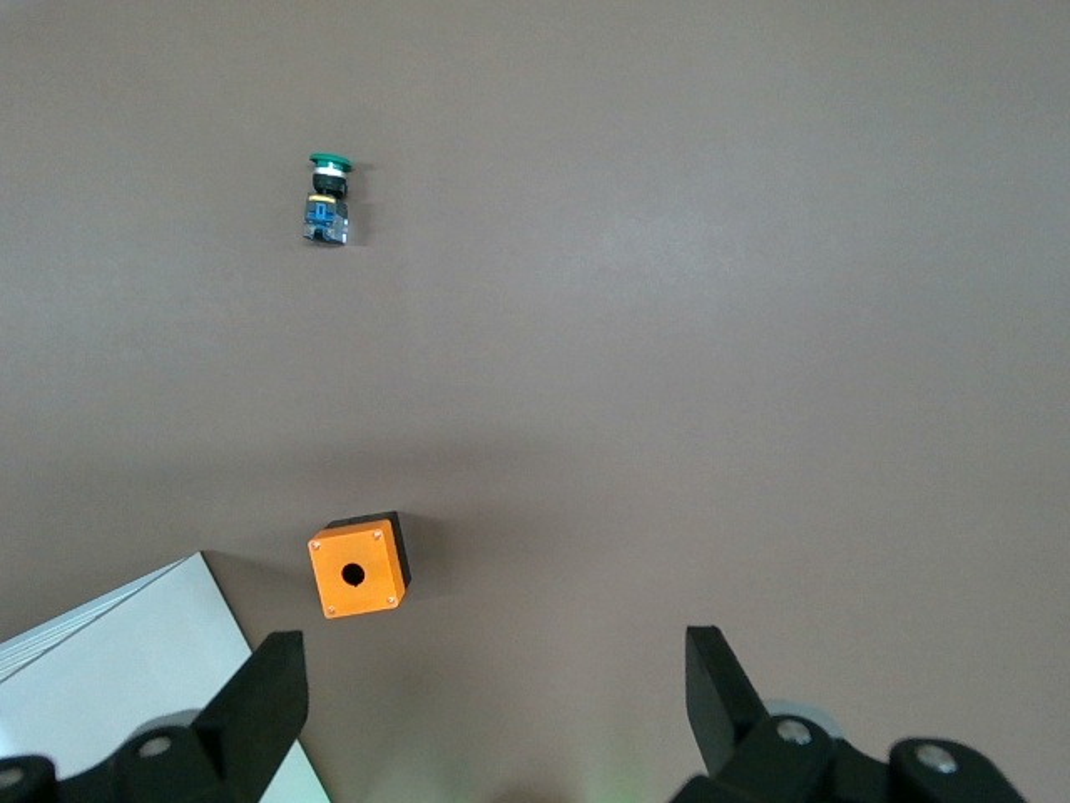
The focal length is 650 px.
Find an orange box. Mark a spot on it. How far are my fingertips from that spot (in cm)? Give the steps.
Where the fingertips would meet: pixel (496, 639), depth ≈ 16.4 cm
Orange box: pixel (358, 552), depth ≈ 60.5 cm
Ahead = object depth − fingertip depth = 60.5 − 16.4 = 44.1 cm
Right of the fingertips ≈ -15.8 cm
Down from the fingertips ≈ 7.9 cm
Distance = √(ahead² + right² + down²) = √(44.1² + (-15.8)² + 7.9²) = 47.5 cm
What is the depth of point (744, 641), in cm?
67.4
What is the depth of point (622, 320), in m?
0.638
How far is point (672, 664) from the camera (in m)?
0.679
